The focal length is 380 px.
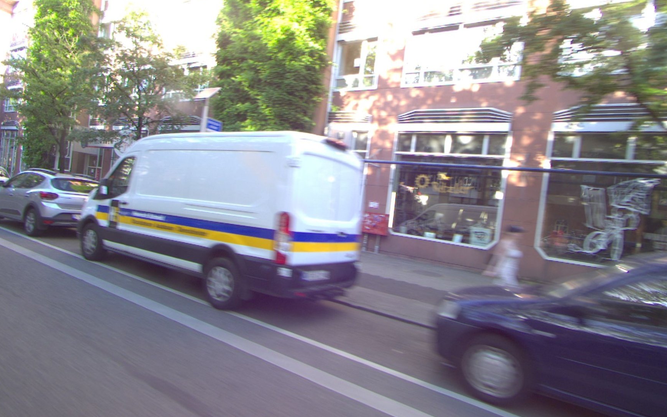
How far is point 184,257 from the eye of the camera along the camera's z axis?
18.6 ft

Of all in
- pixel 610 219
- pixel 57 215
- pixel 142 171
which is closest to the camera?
pixel 142 171

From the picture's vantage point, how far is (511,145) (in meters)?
11.6

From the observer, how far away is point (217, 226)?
531 cm

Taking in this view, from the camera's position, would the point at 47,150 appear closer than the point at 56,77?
No

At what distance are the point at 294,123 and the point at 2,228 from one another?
897 centimetres

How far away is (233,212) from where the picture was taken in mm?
5156

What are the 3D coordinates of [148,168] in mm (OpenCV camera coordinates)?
(-3104, -644, 6436)

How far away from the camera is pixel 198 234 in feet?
17.9

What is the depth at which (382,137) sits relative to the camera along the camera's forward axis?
14.2 m

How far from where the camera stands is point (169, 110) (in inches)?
732

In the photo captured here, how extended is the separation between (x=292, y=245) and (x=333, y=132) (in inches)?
374

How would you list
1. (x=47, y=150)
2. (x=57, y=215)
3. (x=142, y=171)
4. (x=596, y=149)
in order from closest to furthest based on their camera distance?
(x=142, y=171), (x=57, y=215), (x=596, y=149), (x=47, y=150)

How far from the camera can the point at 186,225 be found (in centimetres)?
568

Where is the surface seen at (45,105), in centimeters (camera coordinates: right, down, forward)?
(-1621, -556, 2172)

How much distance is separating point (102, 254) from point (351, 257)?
4.78m

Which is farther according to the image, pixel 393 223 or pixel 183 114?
pixel 183 114

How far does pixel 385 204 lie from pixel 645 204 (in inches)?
297

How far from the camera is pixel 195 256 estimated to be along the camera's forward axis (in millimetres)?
5524

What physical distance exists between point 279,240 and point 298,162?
0.98m

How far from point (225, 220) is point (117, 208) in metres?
2.96

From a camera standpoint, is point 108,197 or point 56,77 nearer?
point 108,197

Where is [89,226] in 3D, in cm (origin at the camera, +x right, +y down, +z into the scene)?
(-464, 34, 729)
